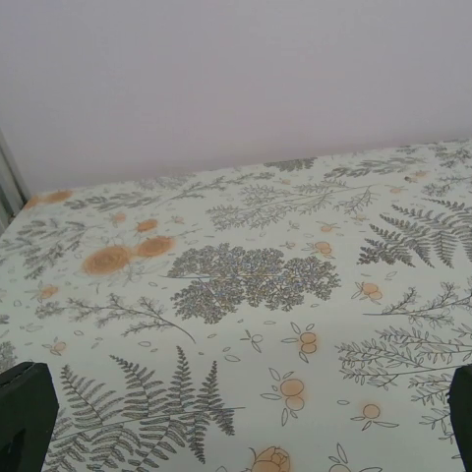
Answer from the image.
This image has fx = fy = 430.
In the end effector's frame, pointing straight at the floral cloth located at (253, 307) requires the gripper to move down.
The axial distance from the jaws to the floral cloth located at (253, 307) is 17.0 cm.
